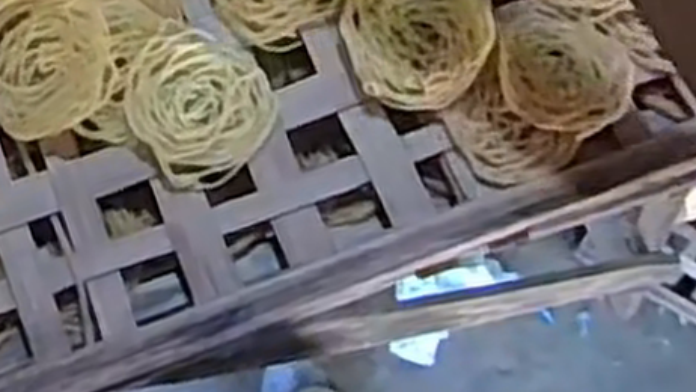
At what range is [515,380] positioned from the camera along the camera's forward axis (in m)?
1.420

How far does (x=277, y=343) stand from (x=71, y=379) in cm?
49.3

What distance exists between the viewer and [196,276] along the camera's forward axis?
0.484 metres

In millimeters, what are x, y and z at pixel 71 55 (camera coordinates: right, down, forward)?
(-122, -62, 490)

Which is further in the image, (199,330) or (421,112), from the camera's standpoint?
(421,112)

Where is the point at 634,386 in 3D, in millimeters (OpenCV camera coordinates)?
(335, 223, 1426)

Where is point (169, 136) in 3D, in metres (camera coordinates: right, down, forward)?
(-0.078, -0.026, 0.493)

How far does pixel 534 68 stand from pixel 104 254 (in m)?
0.211

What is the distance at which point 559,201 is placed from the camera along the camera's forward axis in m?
0.511

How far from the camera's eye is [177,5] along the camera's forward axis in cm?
51.0

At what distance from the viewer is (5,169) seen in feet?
1.604

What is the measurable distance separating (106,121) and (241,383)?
0.926m

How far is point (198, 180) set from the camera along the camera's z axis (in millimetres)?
496

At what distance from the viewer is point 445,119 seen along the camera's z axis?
518 millimetres

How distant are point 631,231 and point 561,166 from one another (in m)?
0.845

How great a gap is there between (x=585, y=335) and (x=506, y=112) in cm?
96.1

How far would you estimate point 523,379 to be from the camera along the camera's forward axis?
4.666ft

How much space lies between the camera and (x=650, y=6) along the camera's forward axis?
17.98 inches

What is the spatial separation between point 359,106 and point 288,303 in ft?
0.319
